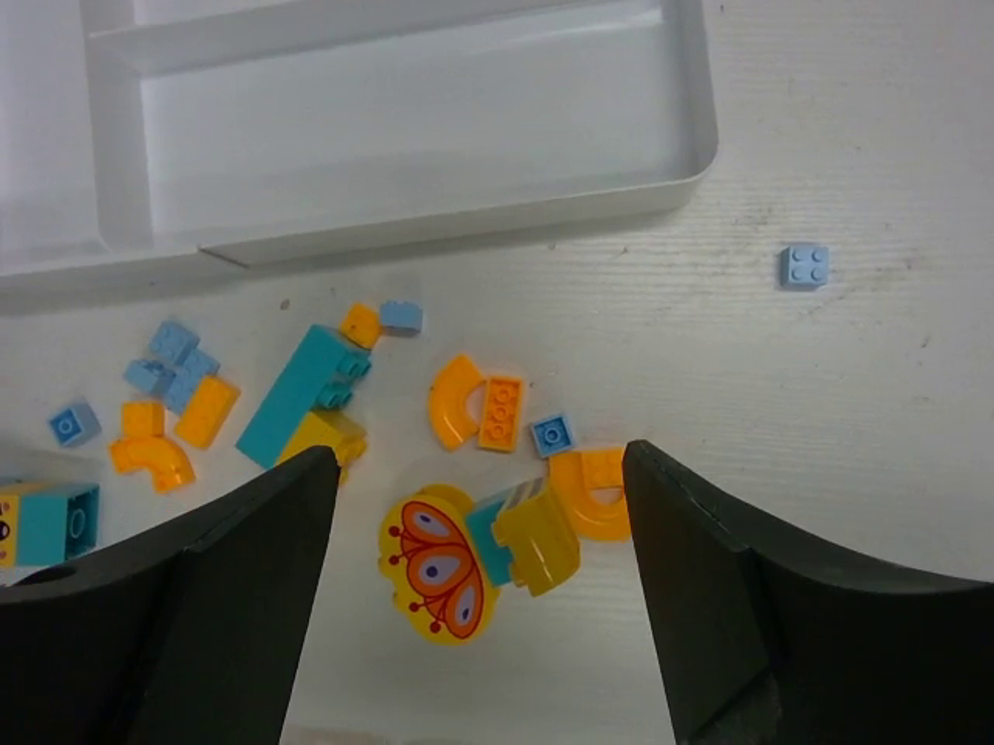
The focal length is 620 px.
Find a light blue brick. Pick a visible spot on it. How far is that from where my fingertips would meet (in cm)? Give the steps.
Where the fingertips would meet: pixel (478, 456), depth ≈ 14.9 cm
Light blue brick: pixel (73, 426), depth ≈ 29.2 cm
Forward = object depth − fingertip depth = 29.2 − 14.9 = 14.3 cm
Right of the fingertips ≈ -20.0 cm
Down from the fingertips ≈ 0.4 cm
Total distance = √(forward² + right² + down²) = √(14.3² + (-20.0)² + 0.4²) = 24.6 cm
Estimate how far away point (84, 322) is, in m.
0.303
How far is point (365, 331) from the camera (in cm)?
27.7
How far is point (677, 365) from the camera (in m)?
0.272
